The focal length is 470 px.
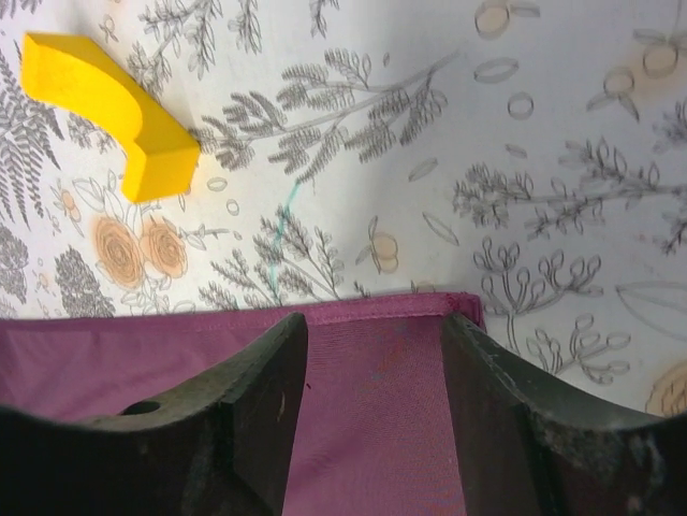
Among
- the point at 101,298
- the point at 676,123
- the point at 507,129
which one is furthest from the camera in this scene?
the point at 101,298

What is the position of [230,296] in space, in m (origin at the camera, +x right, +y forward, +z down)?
(-0.050, 0.210, 0.017)

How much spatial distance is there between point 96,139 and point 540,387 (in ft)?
0.74

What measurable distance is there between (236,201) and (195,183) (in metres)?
0.02

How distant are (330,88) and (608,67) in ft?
0.26

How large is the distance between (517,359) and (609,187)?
5.2cm

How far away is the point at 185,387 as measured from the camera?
0.294 ft

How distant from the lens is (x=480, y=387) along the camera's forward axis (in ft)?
0.30

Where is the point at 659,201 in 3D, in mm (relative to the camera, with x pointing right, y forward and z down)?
(77, 107, -14)

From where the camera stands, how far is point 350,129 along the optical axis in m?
0.15

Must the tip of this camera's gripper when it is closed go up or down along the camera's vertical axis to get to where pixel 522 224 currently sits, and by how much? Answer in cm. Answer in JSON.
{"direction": "up", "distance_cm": 3.0}

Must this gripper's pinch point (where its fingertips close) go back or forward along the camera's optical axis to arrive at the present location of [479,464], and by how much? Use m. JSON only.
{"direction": "back", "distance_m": 0.055}

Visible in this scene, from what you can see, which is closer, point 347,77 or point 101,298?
point 347,77

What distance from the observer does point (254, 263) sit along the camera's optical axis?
19.4cm

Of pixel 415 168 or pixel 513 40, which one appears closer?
pixel 513 40

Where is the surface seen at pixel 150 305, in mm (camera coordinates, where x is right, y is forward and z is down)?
(-100, 249, 25)

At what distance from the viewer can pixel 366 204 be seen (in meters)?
0.15

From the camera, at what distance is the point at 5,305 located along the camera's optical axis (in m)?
0.36

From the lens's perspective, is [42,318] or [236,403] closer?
[236,403]

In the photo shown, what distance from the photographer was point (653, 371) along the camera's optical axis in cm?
12.0

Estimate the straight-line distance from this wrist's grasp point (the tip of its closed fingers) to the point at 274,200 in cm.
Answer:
6.2

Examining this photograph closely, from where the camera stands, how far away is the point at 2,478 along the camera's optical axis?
3.6 cm

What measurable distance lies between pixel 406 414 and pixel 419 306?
0.05 m

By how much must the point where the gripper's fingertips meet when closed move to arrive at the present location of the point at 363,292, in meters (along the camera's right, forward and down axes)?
(-0.003, 0.019, -0.007)

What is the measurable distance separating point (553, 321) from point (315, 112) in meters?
0.10

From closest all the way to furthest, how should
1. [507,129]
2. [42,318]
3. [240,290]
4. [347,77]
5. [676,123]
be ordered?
[676,123], [507,129], [347,77], [240,290], [42,318]

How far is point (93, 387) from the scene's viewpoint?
1.058 ft
